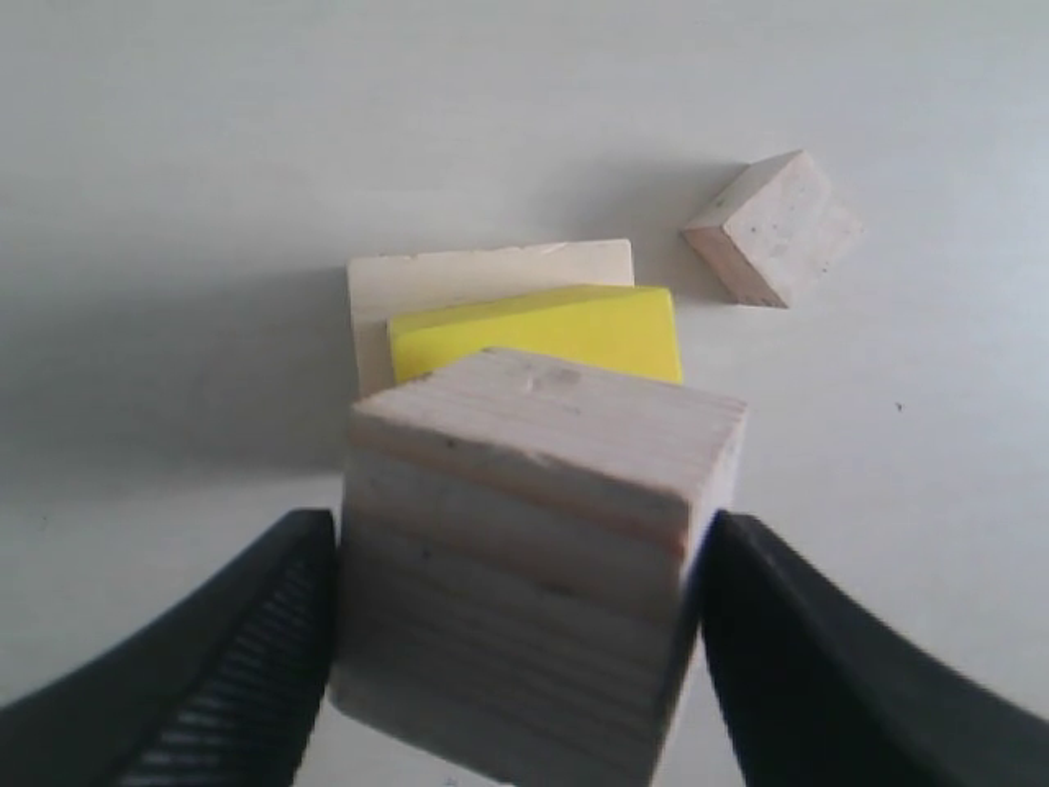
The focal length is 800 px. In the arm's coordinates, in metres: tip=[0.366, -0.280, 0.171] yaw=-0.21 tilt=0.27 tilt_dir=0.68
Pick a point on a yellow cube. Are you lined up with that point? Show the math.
Yellow cube: at (617, 328)
Where the gripper would land: (532, 571)
Error right in the picture ≈ 0.028 m
Error up in the picture ≈ 0.031 m
Picture right, in the arm's axes = (cos(yaw), sin(yaw)) = (cos(-0.21), sin(-0.21)) = (0.978, -0.208)
Picture up, in the arm's axes = (-sin(yaw), cos(yaw)) = (0.208, 0.978)
Move = error right × picture right + error up × picture up = 0.028 × (0.978, -0.208) + 0.031 × (0.208, 0.978) = (0.034, 0.024) m
New position = tip + move = (0.366, -0.280) + (0.034, 0.024) = (0.400, -0.256) m
Distance to move = √(0.034² + 0.024²) = 0.042 m
Lined up (within 0.02 m)? 0.042 ≥ 0.02, so no
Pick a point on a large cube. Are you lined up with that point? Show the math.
Large cube: at (533, 495)
Where the gripper would land: (532, 571)
Error right in the picture ≈ -0.003 m
Error up in the picture ≈ 0.018 m
Picture right, in the arm's axes = (cos(yaw), sin(yaw)) = (cos(-0.21), sin(-0.21)) = (0.978, -0.208)
Picture up, in the arm's axes = (-sin(yaw), cos(yaw)) = (0.208, 0.978)
Move = error right × picture right + error up × picture up = -0.003 × (0.978, -0.208) + 0.018 × (0.208, 0.978) = (0.001, 0.018) m
New position = tip + move = (0.366, -0.280) + (0.001, 0.018) = (0.367, -0.262) m
Distance to move = √(0.001² + 0.018²) = 0.018 m
Lined up (within 0.02 m)? 0.018 < 0.02, so yes
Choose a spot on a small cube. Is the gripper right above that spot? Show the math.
Small cube: at (777, 228)
Where the gripper would land: (532, 571)
Error right in the picture ≈ 0.114 m
Error up in the picture ≈ 0.052 m
Picture right, in the arm's axes = (cos(yaw), sin(yaw)) = (cos(-0.21), sin(-0.21)) = (0.978, -0.208)
Picture up, in the arm's axes = (-sin(yaw), cos(yaw)) = (0.208, 0.978)
Move = error right × picture right + error up × picture up = 0.114 × (0.978, -0.208) + 0.052 × (0.208, 0.978) = (0.122, 0.027) m
New position = tip + move = (0.366, -0.280) + (0.122, 0.027) = (0.488, -0.253) m
Distance to move = √(0.122² + 0.027²) = 0.125 m
Lined up (within 0.02 m)? 0.125 ≥ 0.02, so no
